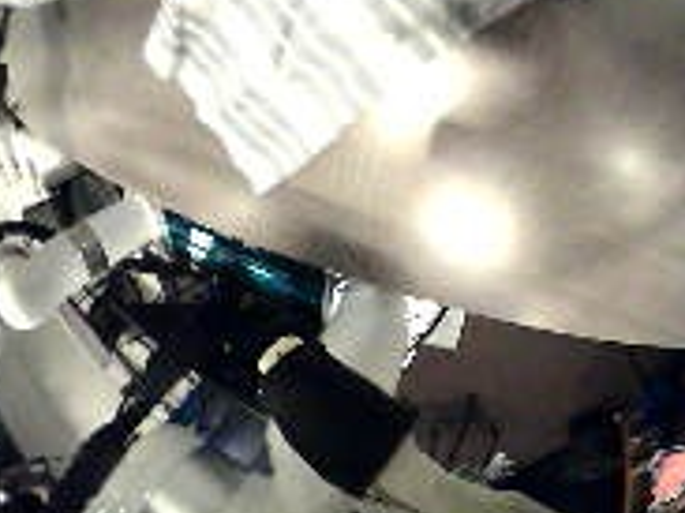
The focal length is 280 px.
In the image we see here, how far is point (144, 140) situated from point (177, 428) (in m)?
0.28

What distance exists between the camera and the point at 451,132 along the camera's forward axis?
0.470 feet

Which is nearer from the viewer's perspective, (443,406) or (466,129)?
(466,129)

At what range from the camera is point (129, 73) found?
0.20 metres

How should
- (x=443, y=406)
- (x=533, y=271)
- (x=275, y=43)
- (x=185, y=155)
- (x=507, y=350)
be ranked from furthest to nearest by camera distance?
(x=443, y=406) → (x=507, y=350) → (x=185, y=155) → (x=533, y=271) → (x=275, y=43)

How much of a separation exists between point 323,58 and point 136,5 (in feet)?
0.69

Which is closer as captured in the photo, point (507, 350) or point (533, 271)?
point (533, 271)

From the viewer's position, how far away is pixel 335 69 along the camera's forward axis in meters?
0.13

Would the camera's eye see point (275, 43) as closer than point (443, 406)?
Yes

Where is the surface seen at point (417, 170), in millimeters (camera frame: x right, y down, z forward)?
(46, -51, 164)

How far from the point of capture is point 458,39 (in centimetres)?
10.4

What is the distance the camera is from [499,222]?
164mm

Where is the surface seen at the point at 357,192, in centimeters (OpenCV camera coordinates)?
(1.1, -4.3, 18.9)

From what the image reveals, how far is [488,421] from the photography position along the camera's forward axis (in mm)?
1708

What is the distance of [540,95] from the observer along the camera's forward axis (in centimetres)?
11.3

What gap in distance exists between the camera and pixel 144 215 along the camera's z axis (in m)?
0.44

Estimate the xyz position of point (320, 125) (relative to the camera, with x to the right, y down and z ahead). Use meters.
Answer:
(-0.013, -0.078, 0.156)

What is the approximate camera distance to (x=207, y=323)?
1.356ft

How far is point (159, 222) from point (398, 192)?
0.47m

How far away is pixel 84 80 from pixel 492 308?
0.52 m

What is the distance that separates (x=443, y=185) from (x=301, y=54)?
11.4 cm

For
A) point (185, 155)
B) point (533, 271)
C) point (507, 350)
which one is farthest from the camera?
point (507, 350)

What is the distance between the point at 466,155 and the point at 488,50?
59 millimetres
